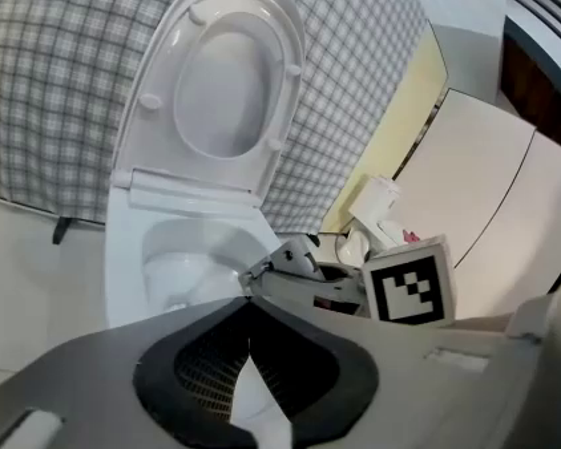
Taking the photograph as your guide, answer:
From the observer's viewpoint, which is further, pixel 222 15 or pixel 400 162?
pixel 400 162

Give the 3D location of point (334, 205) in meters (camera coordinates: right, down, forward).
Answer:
(0.381, -0.130, 1.423)

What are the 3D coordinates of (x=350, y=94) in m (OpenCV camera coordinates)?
(0.369, -0.619, 0.862)

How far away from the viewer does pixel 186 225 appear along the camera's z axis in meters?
0.40

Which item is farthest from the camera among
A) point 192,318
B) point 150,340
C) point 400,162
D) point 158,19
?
point 400,162

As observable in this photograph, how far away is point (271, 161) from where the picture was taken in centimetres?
51.2

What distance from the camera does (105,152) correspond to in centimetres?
47.4

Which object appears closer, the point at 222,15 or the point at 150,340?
the point at 150,340

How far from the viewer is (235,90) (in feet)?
1.31

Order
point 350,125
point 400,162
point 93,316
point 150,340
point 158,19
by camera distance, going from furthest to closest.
point 400,162 > point 350,125 > point 93,316 > point 158,19 > point 150,340

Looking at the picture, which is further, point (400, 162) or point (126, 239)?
point (400, 162)

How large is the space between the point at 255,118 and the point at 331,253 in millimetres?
1275

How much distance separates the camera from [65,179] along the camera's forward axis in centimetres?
43.8

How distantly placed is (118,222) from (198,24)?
38.7cm

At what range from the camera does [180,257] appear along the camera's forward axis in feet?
1.48

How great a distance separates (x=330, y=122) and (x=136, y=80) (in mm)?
878

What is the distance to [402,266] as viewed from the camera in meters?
0.15

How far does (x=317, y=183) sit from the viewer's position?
3.820 ft

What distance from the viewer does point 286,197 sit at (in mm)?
1095

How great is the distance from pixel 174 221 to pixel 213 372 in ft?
1.14

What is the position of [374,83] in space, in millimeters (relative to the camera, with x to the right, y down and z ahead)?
(535, -725, 892)

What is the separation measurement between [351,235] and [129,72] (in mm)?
1591

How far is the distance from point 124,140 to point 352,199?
4.943ft
